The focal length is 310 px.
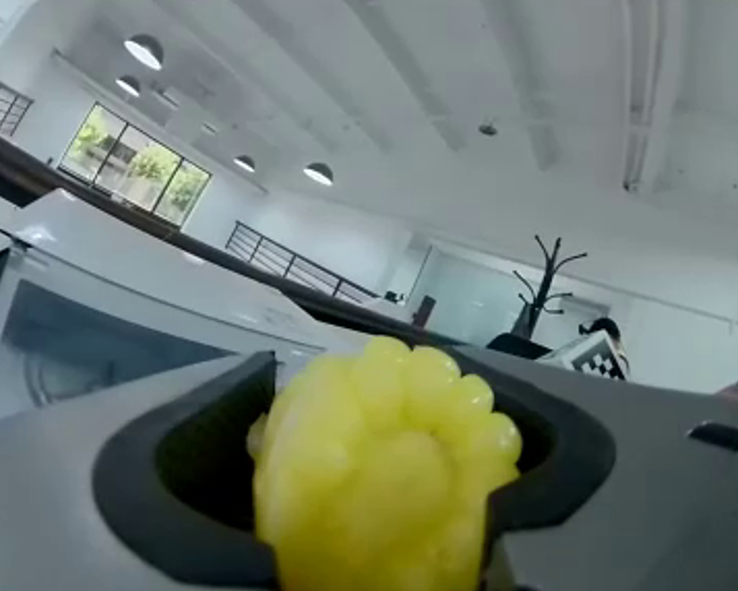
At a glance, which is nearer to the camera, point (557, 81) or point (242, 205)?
point (557, 81)

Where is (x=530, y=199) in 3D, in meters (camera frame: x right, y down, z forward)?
(2.310, -1.255, 4.041)

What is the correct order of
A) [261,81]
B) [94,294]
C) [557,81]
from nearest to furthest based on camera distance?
[94,294] → [557,81] → [261,81]

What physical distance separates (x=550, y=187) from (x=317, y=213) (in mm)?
4050

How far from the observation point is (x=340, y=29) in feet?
9.359

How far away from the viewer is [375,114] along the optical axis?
15.030 feet

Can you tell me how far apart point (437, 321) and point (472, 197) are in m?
2.166

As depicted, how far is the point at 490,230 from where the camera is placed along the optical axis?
4332 millimetres

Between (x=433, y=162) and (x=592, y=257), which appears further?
(x=433, y=162)

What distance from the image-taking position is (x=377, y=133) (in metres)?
5.006

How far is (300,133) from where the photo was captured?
545.4 centimetres

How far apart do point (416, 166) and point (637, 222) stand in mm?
3512

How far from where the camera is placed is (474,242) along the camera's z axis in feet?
14.551

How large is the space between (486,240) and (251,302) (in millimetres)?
4404

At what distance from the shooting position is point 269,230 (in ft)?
19.704

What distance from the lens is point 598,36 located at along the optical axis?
167.3 cm

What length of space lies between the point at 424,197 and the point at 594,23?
354.2 centimetres

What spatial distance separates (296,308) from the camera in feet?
1.804

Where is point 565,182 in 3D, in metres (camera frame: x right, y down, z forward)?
(2.755, -1.407, 3.767)

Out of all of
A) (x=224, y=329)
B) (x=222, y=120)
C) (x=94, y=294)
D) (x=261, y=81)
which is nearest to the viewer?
(x=94, y=294)

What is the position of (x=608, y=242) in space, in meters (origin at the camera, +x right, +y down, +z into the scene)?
(3.023, -0.490, 3.429)

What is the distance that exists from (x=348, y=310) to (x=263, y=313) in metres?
0.625

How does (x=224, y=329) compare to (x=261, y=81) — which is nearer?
(x=224, y=329)
